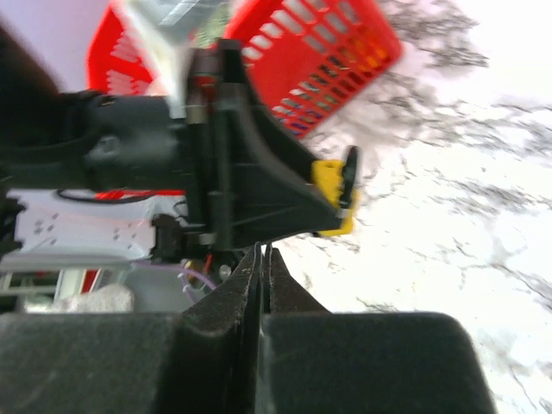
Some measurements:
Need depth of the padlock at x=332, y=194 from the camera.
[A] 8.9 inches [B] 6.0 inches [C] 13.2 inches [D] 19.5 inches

[A]

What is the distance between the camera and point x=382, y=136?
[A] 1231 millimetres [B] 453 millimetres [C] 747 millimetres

[B]

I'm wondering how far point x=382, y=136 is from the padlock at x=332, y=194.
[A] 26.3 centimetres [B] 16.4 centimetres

[A]

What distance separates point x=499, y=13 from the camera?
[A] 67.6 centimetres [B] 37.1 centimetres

[B]

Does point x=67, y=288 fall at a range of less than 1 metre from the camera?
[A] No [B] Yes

[A]

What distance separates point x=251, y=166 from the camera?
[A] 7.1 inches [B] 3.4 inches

[A]

